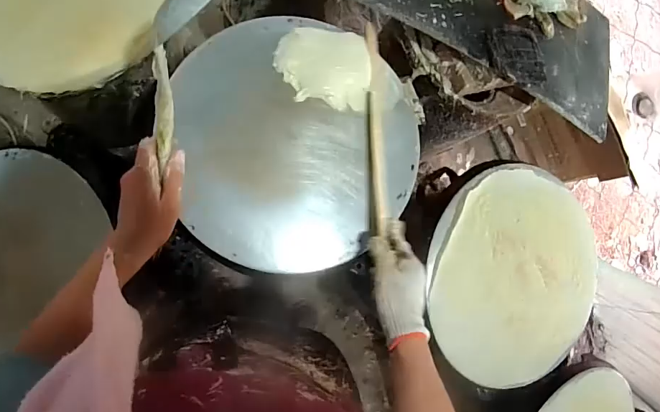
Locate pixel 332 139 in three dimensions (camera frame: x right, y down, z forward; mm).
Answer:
(4, -98, 642)

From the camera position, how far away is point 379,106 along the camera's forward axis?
642mm

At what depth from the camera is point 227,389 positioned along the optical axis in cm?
31.7

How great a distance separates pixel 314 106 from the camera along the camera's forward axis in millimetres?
633

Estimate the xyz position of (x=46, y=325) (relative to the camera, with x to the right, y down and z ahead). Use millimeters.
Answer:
(-275, 111, 354)

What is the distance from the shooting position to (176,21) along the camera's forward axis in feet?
0.973

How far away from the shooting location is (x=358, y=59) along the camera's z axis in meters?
0.638

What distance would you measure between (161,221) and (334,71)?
13.93 inches

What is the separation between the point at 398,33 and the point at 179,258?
0.652 meters

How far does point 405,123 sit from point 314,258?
250 millimetres

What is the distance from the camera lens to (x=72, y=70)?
1.874 ft

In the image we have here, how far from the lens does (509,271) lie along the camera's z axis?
0.696 m

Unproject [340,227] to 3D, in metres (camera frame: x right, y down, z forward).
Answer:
(0.014, 0.031, 0.636)

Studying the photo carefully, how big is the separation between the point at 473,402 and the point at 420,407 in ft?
1.776

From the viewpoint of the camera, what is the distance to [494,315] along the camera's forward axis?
689 millimetres

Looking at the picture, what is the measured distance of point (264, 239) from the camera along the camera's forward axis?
24.00 inches
